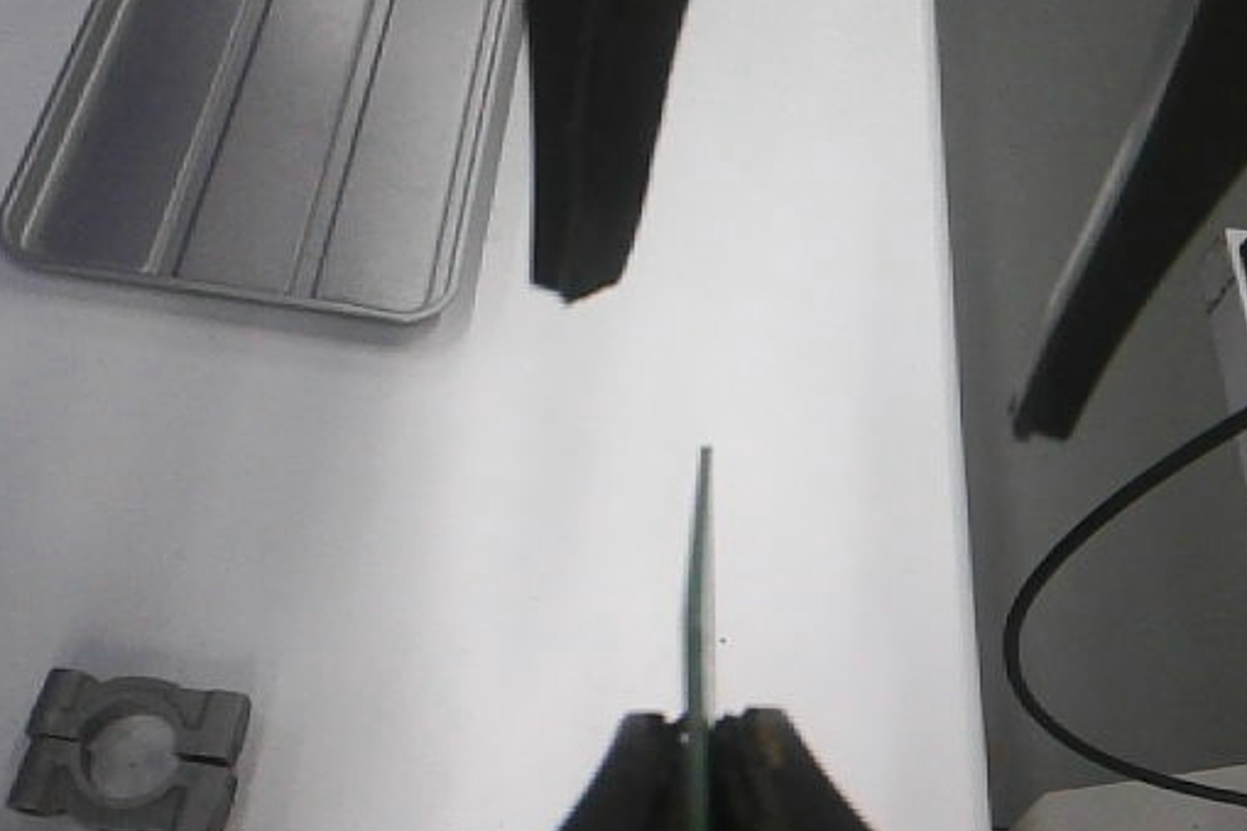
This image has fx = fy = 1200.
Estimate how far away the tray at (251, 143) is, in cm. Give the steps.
Physical span ~ 14.9 cm
Opposite edges: (53, 96), (494, 159)
Span in the image = sqrt((494 - 53)**2 + (159 - 96)**2) = 445 px
Depth = focal length * physical span / span in the image = 1200 * 14.9 / 445 = 40.2 cm
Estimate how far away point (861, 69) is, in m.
0.496
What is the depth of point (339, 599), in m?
0.355
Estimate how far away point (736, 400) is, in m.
0.411
